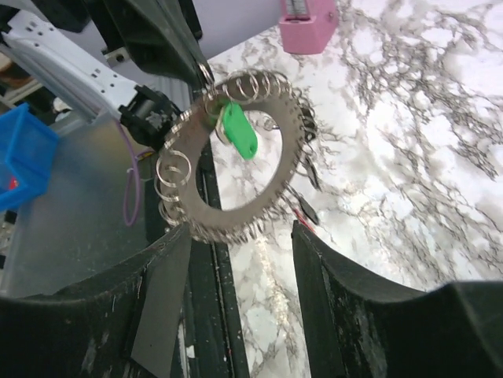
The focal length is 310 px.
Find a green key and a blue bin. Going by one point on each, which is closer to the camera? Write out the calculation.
Green key: pixel (240, 133), depth ≈ 20.4 cm
Blue bin: pixel (28, 143), depth ≈ 75.6 cm
Compare the depths: 20.4 < 75.6
Closer: green key
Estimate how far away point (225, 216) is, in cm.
22.6
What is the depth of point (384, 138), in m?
0.480
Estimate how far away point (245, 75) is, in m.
0.198
